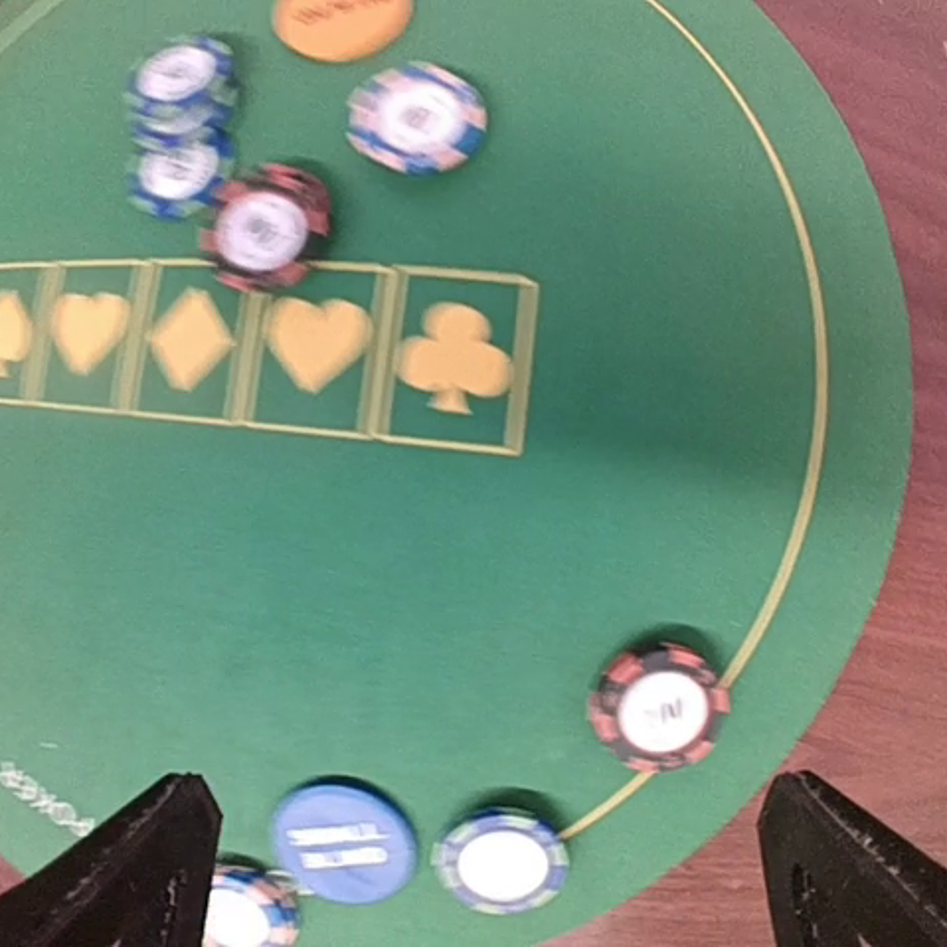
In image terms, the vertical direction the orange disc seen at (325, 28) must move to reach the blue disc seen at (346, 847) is down.
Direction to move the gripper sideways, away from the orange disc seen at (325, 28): right.
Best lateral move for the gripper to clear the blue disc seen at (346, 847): right.
